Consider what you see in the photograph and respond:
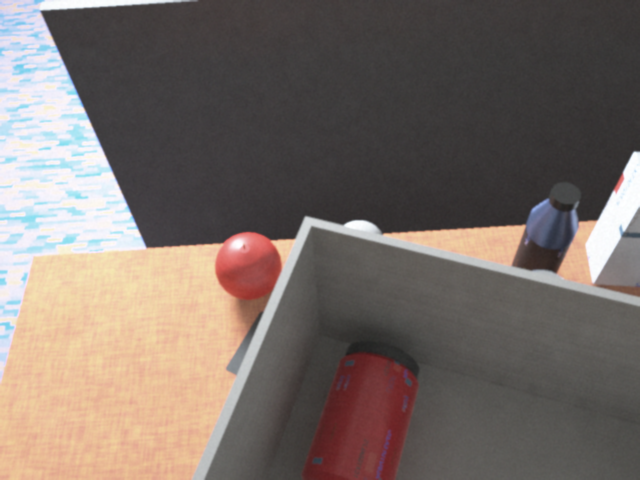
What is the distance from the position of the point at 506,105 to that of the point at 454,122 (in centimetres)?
9.5

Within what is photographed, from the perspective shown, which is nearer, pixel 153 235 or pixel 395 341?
pixel 395 341

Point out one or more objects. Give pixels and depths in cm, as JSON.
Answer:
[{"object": "bottle", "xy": [549, 231], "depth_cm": 69.3}]

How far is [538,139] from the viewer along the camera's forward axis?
1217mm

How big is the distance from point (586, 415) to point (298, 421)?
0.313 m

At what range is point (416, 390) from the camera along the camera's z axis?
25.95 inches

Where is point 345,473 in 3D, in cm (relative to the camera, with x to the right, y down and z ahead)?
(2.3, 21.2, 58.0)

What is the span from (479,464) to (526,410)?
0.083 m

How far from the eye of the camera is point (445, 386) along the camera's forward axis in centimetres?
71.8

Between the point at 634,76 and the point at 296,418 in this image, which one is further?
the point at 634,76

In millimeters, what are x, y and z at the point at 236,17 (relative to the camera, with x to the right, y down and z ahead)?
(-127, -338, 969)

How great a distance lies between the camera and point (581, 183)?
1.330 m

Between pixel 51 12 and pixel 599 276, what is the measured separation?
84.8 cm

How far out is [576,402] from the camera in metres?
0.688

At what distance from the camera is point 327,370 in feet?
2.409

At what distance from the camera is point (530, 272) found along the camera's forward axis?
1.795ft

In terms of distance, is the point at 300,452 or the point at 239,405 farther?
the point at 300,452

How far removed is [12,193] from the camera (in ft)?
6.519
